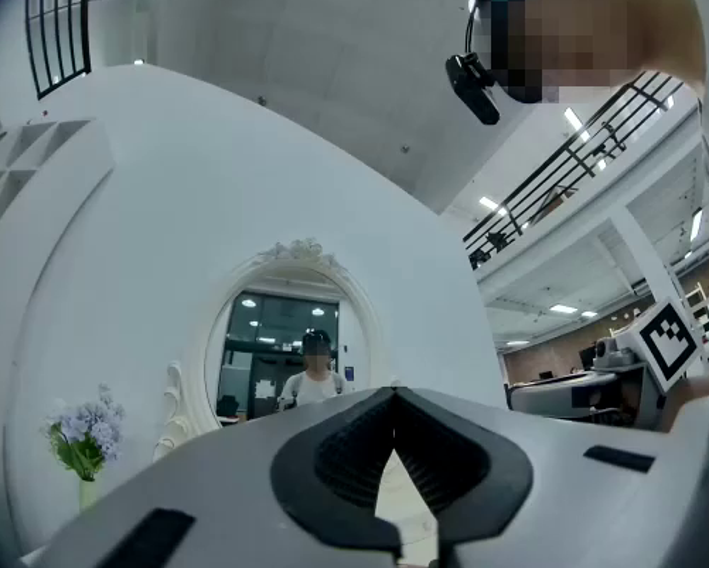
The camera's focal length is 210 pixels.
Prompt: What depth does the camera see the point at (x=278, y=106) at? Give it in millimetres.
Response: 3111 millimetres.

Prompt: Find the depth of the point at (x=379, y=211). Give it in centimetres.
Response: 97.1 centimetres.

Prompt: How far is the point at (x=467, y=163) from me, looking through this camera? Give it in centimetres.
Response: 341.5 centimetres.

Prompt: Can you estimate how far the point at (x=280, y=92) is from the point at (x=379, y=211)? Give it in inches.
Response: 149.2 inches.

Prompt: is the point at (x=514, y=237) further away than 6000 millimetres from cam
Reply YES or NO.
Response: NO.

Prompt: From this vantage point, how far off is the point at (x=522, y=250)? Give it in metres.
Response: 2.357 metres.

